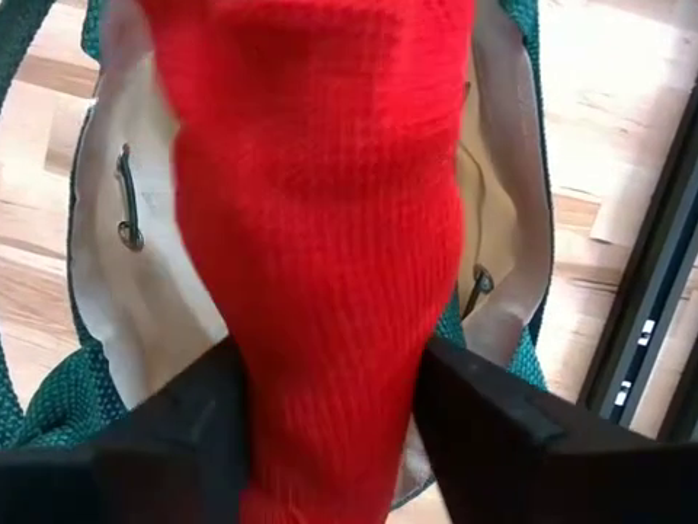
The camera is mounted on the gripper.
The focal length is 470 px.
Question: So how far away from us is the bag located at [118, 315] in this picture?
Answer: Approximately 4.8 inches.

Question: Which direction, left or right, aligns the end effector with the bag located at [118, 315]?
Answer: Left.

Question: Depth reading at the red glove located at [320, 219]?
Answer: Approximately 3.0 inches.

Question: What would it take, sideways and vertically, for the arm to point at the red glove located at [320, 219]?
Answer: Left 0.3 inches / up 1.4 inches.

